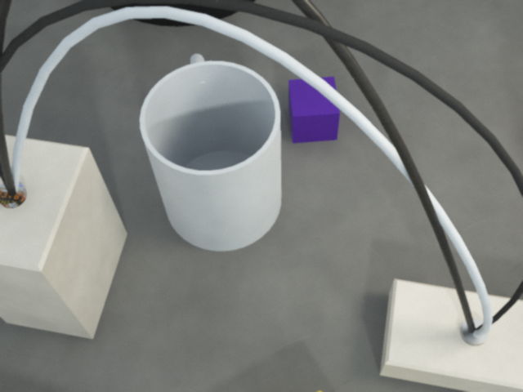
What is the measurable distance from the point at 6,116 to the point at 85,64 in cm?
8.2

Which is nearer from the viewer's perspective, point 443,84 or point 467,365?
point 467,365

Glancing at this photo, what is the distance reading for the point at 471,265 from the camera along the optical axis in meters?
0.36

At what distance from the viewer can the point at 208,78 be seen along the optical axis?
47.9 centimetres

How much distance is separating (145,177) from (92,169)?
4.64 inches

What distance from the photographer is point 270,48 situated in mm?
295

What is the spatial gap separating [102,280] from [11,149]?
0.12 metres

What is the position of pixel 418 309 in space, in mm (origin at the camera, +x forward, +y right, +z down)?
(458, 104, 76)

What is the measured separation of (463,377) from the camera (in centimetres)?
43.7

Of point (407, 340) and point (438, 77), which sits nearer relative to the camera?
point (407, 340)

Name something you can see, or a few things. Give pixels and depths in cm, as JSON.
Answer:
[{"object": "cube", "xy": [311, 113], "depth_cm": 53.4}]

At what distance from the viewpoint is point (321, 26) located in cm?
22.0

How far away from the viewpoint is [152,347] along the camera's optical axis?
48.3 cm

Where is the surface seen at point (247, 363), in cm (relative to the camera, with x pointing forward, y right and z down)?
(47.5, -1.0, 11.5)

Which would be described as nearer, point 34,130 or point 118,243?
point 118,243

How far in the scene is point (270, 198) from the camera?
19.21 inches

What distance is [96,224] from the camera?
0.46m

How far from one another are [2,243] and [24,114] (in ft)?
0.26
